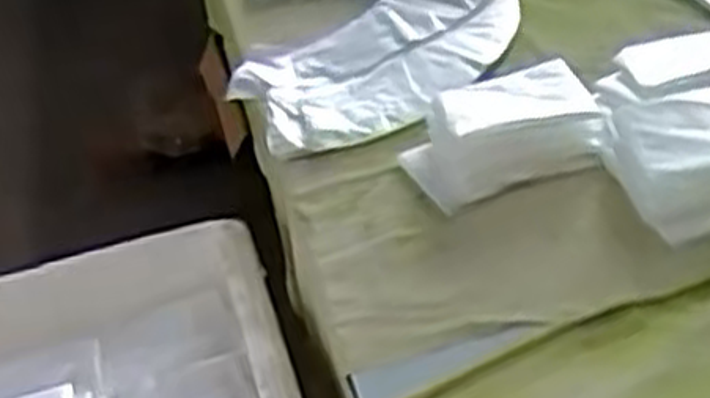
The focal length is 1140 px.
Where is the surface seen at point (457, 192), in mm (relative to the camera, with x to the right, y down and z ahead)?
(57, -3, 633)

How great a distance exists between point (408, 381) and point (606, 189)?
0.156 metres

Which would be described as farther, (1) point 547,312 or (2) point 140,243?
(2) point 140,243

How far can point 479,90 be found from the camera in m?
0.660

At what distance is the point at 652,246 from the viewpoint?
0.573m

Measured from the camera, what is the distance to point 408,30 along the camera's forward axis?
78.7cm

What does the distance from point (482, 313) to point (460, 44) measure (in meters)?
0.275

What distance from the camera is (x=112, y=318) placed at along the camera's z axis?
76.0 cm

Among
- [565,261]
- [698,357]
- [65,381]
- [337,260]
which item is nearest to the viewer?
[698,357]

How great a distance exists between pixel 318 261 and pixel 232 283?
0.103 metres

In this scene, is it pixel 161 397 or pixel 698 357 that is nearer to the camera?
pixel 698 357

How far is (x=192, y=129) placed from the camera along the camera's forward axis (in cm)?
184.3

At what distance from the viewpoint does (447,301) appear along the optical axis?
1.890 ft

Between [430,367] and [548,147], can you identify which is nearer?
[430,367]

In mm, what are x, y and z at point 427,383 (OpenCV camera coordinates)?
(34, 85, 534)

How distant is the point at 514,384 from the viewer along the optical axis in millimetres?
519

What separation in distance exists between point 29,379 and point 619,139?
36.8cm

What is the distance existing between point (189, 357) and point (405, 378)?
218 millimetres

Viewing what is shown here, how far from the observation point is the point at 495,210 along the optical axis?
2.055 ft

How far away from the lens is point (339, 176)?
2.267ft

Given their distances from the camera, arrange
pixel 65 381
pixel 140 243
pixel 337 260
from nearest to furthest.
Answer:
pixel 337 260 < pixel 65 381 < pixel 140 243

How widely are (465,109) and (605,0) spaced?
0.683ft

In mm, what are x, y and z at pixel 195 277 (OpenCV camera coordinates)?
(-101, 50, 762)
